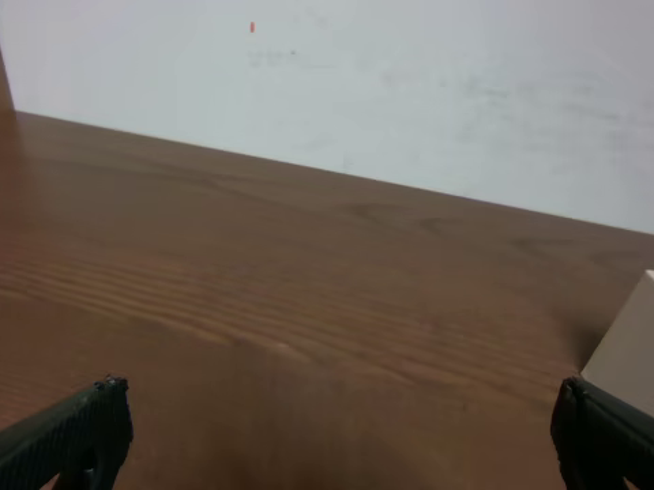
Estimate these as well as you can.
**Question:** How far away does the white wall at (442, 95) sit from the point where this was shot (centimetres)? Just the number.
**Answer:** 55

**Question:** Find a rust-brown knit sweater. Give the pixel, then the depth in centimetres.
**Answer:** Not visible

**Question:** How far does the camera sit from the surface at (17, 159) (centimetres)? Just the number.
**Answer:** 53

